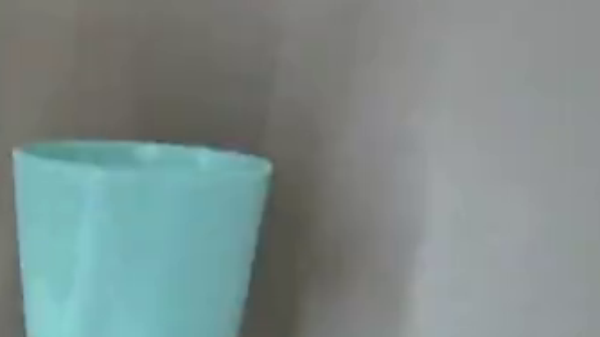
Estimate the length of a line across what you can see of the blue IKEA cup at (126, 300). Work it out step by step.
Actual span ~ 6.1 cm
Endpoints: (24, 298), (243, 303)
Apparent span = sqrt((243 - 24)**2 + (303 - 298)**2) = 219 px
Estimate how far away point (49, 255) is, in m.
0.183
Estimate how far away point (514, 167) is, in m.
0.228
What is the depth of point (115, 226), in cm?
17.4
